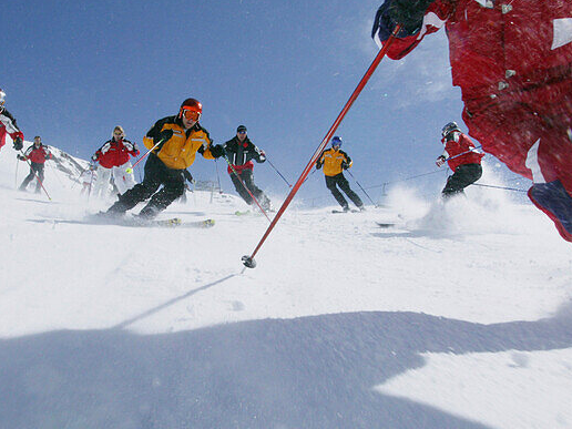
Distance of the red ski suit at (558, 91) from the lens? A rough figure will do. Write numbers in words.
Four feet.
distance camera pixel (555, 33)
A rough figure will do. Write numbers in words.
Four feet.
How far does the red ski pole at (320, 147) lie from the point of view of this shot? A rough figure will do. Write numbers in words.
Five feet.
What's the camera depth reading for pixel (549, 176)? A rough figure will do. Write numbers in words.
Four feet.
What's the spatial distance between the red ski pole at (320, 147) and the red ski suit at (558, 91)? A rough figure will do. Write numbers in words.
Two feet.
